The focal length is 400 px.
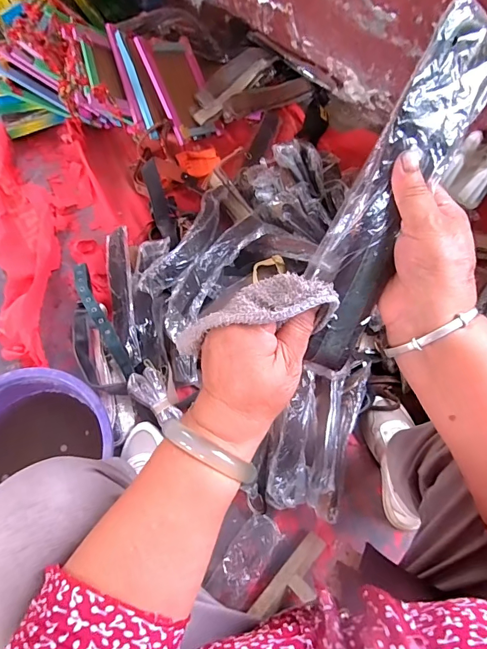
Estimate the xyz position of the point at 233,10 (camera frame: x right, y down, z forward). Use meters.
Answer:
(-0.026, -0.819, 1.060)

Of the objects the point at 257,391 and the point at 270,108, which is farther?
the point at 270,108

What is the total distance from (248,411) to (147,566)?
11.3cm

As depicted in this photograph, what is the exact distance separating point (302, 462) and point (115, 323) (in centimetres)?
44.6

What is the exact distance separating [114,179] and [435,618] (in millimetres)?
987

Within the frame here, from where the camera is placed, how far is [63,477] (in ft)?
1.078

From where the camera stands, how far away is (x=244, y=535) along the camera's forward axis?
2.344 feet

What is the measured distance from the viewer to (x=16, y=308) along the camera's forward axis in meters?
0.799

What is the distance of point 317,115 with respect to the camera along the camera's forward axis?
1017mm

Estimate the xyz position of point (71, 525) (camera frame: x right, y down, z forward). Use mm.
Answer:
(-131, 153, 304)

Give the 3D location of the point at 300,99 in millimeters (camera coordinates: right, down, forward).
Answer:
(147, -585, 1053)

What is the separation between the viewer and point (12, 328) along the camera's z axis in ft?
2.616

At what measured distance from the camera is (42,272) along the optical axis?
2.790 feet

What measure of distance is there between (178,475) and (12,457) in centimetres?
66.0

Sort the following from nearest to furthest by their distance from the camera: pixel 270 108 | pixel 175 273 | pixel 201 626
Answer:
pixel 201 626, pixel 175 273, pixel 270 108

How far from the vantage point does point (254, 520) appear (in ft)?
2.354

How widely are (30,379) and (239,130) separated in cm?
75.2

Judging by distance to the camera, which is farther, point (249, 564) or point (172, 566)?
point (249, 564)

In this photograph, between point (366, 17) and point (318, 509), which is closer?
point (318, 509)

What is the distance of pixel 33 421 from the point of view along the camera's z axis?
79.1 cm

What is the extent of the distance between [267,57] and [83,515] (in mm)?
1096

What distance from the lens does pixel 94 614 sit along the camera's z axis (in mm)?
238

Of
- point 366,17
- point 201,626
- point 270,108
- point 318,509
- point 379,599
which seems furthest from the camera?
point 270,108
